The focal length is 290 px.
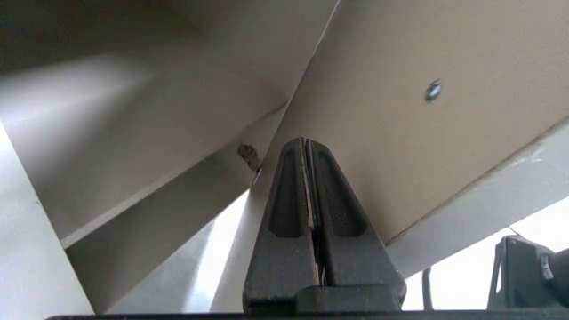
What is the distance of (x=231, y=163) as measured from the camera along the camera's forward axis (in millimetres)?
661

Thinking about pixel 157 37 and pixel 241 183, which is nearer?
pixel 157 37

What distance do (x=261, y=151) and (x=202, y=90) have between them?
194mm

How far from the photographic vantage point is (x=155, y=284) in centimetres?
60.4

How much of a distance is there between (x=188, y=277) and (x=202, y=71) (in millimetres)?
447

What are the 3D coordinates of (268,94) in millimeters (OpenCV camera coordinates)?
(-25, -118, 493)

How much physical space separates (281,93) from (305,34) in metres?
0.111

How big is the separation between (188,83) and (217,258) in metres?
0.432

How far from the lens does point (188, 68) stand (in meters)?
0.461

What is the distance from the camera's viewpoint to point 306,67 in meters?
0.460

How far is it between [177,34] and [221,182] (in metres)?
0.323

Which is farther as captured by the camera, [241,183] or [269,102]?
[241,183]

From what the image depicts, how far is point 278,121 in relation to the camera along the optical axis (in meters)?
0.533

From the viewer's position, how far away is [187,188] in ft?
2.095

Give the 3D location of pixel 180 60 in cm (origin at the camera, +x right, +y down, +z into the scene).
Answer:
(-16.8, -16.8, 46.6)

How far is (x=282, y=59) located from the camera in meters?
0.478

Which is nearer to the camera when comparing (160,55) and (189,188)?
(160,55)

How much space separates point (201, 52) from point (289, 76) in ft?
0.532

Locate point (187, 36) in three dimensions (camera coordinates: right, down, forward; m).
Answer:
(-0.174, -0.229, 0.515)

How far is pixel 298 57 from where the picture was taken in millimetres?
462

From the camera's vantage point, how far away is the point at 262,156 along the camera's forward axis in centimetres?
59.8
